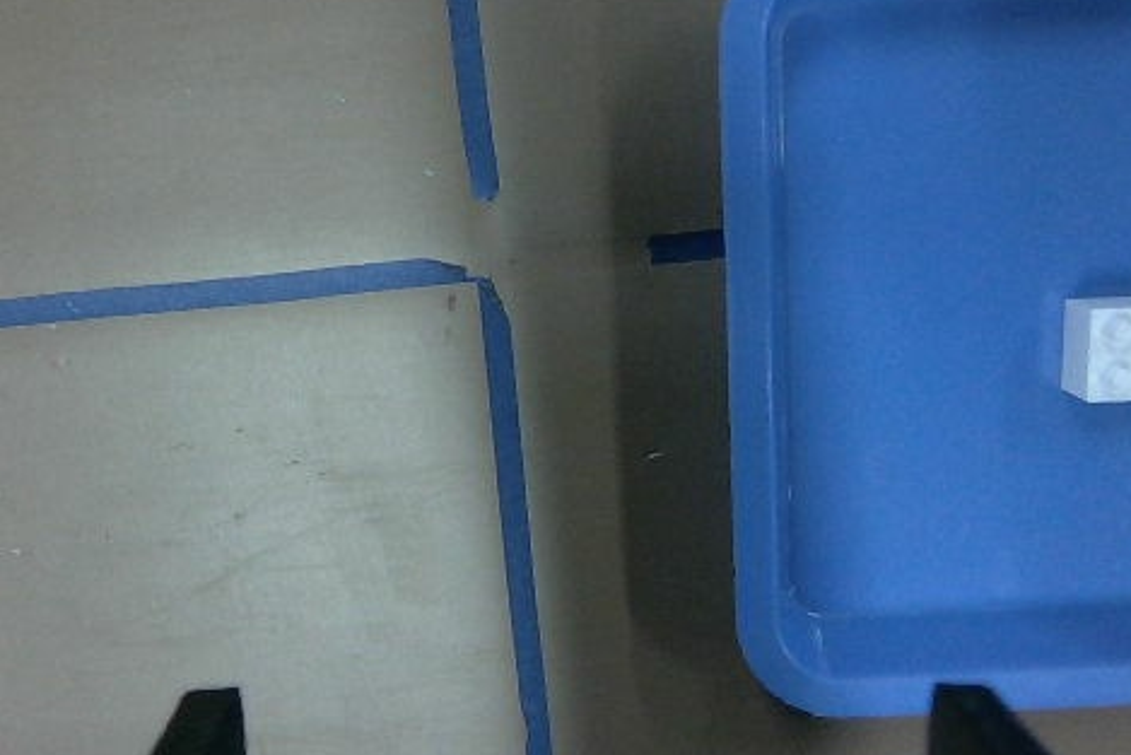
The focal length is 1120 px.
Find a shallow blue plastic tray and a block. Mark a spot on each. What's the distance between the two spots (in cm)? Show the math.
Shallow blue plastic tray: pixel (999, 104), depth ≈ 37.8 cm
Block: pixel (1122, 341), depth ≈ 37.0 cm
Offset across the image ≈ 8.8 cm
Depth offset = 37.8 - 37.0 = 0.8 cm
Distance = √(offset across the image² + depth offset²) = √(8.8² + 0.8²) = 8.8 cm
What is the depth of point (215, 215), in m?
0.392
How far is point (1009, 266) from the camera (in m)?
0.387
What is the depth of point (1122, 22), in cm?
37.2
